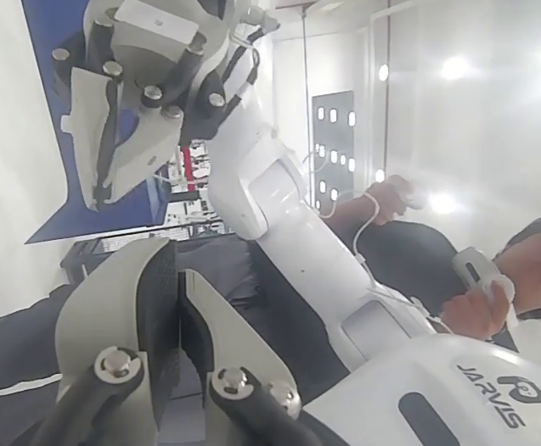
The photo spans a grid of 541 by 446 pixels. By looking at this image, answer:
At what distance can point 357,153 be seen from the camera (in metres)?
7.447

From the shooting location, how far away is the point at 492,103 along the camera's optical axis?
533.9cm

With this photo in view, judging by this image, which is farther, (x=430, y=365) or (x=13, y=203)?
(x=13, y=203)

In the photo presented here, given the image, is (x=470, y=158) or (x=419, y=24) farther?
(x=419, y=24)

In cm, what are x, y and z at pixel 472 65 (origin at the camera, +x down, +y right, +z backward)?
(-185.8, 237.8, -557.7)

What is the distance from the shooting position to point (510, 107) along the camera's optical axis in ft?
16.923

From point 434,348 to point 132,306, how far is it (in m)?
0.380

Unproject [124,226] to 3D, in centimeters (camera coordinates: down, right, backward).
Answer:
(0.4, -29.7, -80.8)

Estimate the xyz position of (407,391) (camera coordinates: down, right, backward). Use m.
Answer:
(0.150, 0.122, -0.373)

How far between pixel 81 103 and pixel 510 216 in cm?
573.6

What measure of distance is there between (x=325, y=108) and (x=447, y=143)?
221.1 centimetres

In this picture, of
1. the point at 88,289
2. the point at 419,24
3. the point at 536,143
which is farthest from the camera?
the point at 419,24

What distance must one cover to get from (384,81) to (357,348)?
7.168m

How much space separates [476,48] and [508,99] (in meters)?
0.797

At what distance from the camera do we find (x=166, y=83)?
0.190 m

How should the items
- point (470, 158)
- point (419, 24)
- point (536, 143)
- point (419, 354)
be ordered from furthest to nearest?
point (419, 24) → point (470, 158) → point (536, 143) → point (419, 354)

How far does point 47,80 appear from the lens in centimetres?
70.9

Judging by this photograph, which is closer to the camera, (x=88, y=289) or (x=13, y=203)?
(x=88, y=289)

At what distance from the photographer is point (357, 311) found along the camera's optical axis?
0.568 meters

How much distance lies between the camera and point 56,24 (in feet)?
2.289

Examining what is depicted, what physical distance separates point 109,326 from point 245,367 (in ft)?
0.112

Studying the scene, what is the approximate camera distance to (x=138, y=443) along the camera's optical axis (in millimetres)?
82

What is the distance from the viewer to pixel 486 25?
5.387 m
